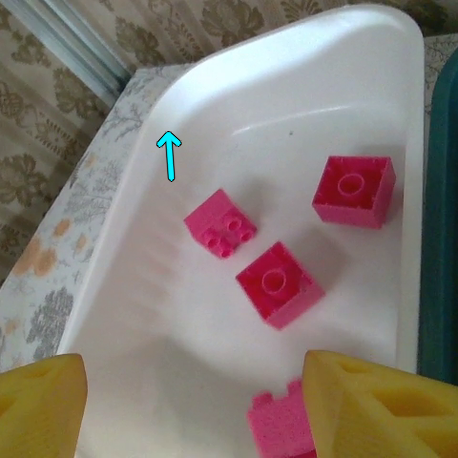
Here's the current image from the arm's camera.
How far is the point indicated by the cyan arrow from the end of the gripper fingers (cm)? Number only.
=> 19.6
